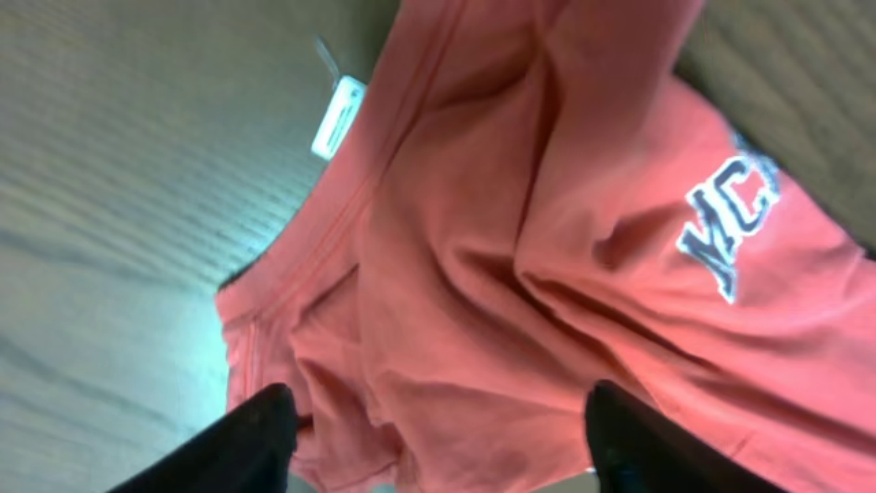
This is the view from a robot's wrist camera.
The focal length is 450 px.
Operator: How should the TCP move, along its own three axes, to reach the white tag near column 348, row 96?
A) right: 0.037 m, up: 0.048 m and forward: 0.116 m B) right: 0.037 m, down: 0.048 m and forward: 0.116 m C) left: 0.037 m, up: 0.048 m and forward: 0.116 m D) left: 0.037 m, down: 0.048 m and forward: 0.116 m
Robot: C
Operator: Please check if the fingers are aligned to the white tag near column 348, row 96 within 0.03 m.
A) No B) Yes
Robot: A
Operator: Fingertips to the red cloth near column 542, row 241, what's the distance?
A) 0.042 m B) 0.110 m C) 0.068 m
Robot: B
